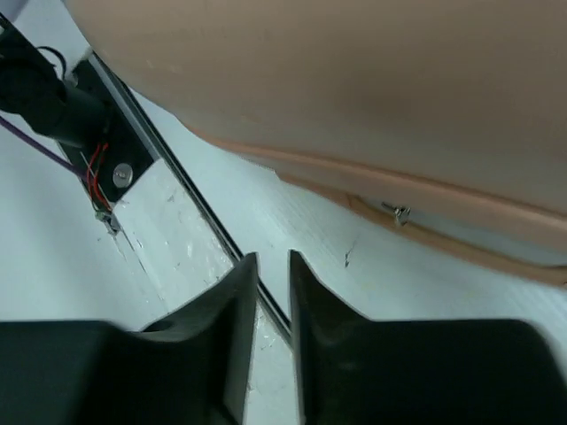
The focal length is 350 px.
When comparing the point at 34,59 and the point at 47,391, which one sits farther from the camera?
the point at 34,59

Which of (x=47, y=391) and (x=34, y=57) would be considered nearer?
(x=47, y=391)

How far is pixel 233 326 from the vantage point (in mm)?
79

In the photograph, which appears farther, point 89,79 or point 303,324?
point 89,79

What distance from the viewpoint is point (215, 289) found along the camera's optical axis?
0.337ft

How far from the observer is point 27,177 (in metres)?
0.463

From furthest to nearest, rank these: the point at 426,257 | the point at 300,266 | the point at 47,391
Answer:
the point at 426,257 > the point at 300,266 > the point at 47,391

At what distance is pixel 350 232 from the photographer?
28.3 cm

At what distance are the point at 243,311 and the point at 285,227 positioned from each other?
21.2cm

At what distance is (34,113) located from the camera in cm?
32.8

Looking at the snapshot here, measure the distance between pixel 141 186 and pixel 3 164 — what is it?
0.274m

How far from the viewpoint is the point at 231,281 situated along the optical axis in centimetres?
10.8

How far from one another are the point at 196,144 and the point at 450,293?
0.267m

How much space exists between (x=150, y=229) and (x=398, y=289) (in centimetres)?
25.0

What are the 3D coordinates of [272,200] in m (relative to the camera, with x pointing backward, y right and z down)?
(-0.314, -0.011, -0.013)

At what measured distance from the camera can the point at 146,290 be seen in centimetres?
35.5

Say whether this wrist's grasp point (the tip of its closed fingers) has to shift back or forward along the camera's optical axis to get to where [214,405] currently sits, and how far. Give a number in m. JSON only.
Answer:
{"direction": "back", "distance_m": 0.084}

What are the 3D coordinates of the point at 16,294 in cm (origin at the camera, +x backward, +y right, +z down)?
(-44.0, -34.2, 10.1)

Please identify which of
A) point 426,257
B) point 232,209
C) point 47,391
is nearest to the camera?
point 47,391

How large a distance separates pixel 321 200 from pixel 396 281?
0.290ft

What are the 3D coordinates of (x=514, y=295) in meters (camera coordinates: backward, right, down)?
(-0.233, 0.154, 0.054)

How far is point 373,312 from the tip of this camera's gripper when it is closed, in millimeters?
150

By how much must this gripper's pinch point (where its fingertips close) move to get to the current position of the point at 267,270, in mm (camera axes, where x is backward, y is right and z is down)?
(-158, -11, 29)

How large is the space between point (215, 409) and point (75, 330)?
4.3cm

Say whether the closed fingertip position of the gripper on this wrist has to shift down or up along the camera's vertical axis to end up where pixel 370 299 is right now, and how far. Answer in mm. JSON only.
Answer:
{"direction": "down", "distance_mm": 46}

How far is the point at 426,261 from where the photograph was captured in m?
0.258

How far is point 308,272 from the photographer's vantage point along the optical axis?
0.118 m
